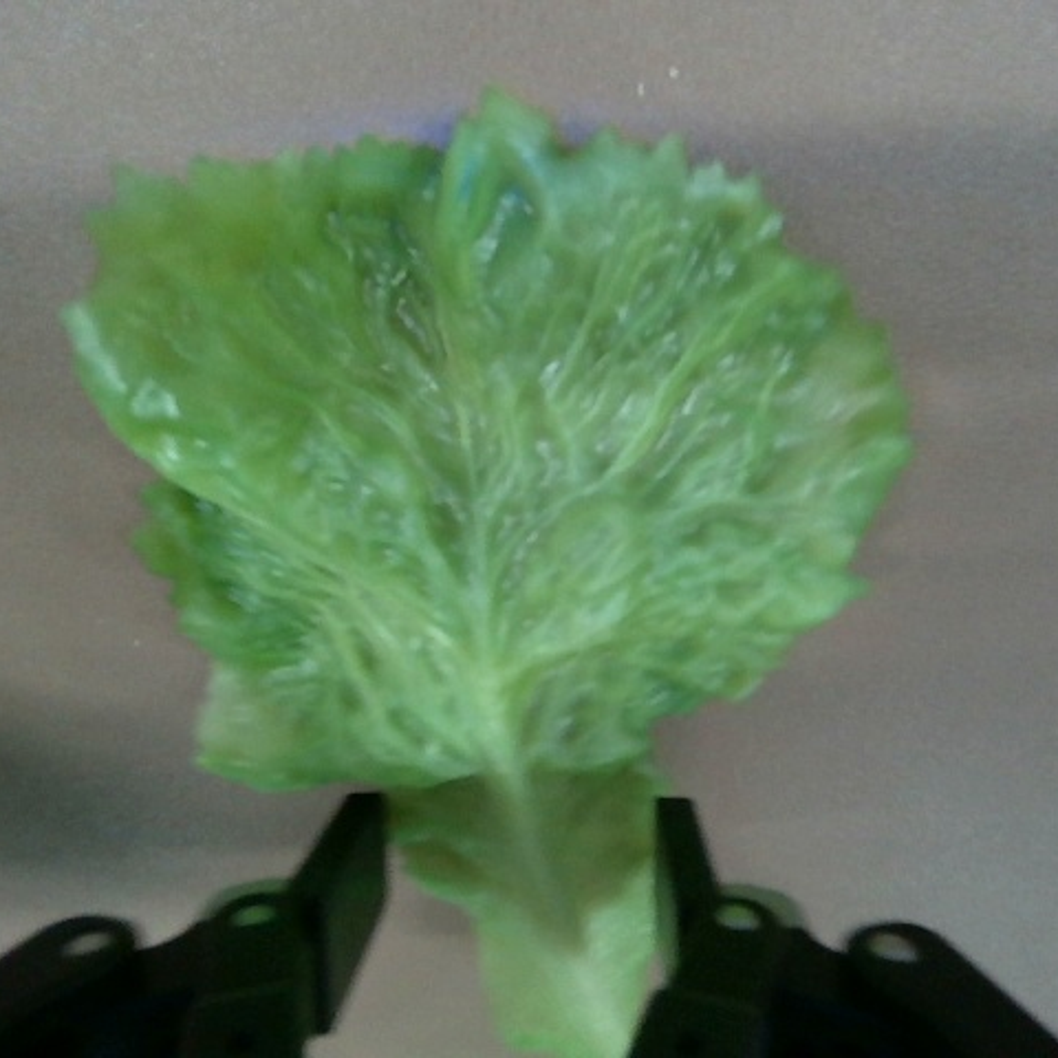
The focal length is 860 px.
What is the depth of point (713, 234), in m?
0.107
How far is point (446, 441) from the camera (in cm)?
11.1
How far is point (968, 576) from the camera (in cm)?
14.9
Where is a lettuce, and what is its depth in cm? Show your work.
Position in the image: (510, 424)
Edges: (64, 320), (760, 677)
Apparent size = sqrt((760 - 64)**2 + (677 - 320)**2) = 782 px
Real size ~ 10.6 cm
Depth = focal length * real size / apparent size = 860 * 10.6 / 782 = 11.7 cm
